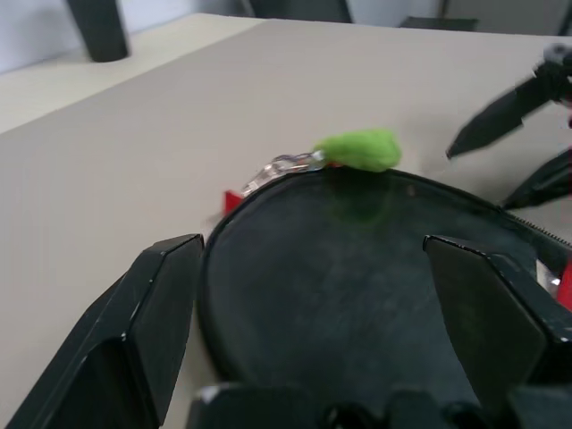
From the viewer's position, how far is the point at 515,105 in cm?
22.8

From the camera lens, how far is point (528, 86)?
22.5 centimetres

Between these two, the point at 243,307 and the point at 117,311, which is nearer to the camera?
the point at 117,311

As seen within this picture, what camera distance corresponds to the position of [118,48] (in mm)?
513

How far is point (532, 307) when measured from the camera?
0.206ft

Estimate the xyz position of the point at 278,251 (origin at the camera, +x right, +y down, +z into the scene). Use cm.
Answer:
(-0.4, 1.8, 19.2)

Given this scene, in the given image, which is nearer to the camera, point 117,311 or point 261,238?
point 117,311

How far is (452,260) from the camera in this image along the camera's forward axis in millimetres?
88

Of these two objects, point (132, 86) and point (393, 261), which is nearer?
point (393, 261)

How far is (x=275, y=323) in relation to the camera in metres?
0.16

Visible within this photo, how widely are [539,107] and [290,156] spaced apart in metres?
0.17

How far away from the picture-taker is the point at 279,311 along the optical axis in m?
0.16

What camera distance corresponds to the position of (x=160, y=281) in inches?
2.78

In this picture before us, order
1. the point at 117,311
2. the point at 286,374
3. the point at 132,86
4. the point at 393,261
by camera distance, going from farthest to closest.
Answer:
the point at 132,86
the point at 393,261
the point at 286,374
the point at 117,311

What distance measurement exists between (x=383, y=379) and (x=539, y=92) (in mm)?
209

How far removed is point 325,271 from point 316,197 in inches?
2.27

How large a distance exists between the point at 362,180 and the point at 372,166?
0.01m

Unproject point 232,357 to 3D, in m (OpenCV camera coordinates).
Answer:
(-0.022, 0.058, 0.146)

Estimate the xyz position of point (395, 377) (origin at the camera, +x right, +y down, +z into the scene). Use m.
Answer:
(0.042, 0.062, 0.135)

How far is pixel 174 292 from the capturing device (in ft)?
0.26

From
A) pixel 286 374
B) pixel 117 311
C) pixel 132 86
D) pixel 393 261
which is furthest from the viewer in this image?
pixel 132 86

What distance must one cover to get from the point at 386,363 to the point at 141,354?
0.11 meters

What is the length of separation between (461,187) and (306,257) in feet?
0.46
